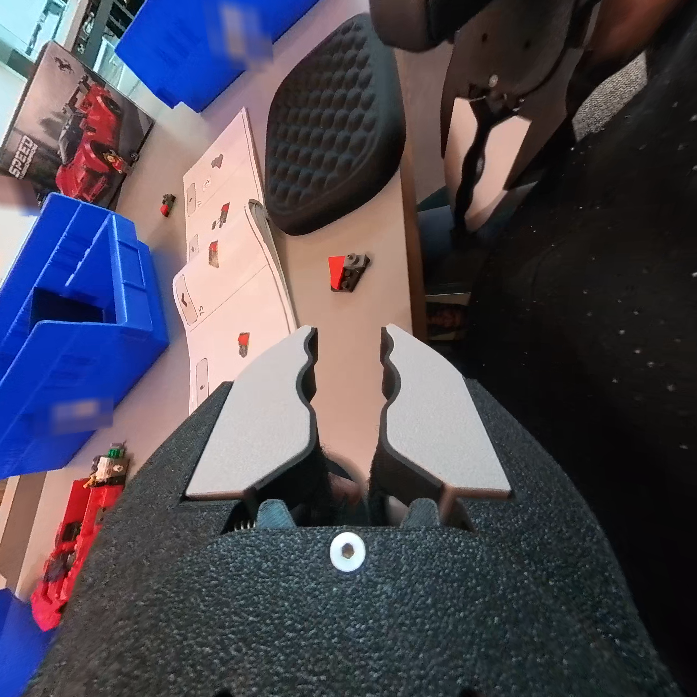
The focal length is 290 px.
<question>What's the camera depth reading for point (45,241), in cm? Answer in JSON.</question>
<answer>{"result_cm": 35.8}</answer>
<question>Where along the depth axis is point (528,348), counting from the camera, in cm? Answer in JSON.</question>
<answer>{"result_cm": 14.4}</answer>
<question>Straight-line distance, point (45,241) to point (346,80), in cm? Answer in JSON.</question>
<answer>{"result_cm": 40.1}</answer>
